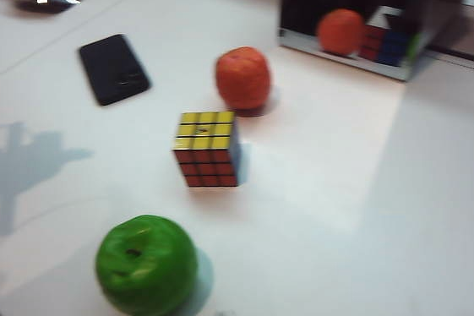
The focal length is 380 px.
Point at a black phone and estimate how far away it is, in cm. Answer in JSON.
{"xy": [117, 75], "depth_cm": 55.6}
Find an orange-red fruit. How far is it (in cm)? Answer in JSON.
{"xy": [242, 73], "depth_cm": 43.5}
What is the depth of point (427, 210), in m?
0.36
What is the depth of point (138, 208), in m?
0.41
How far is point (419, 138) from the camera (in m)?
0.42
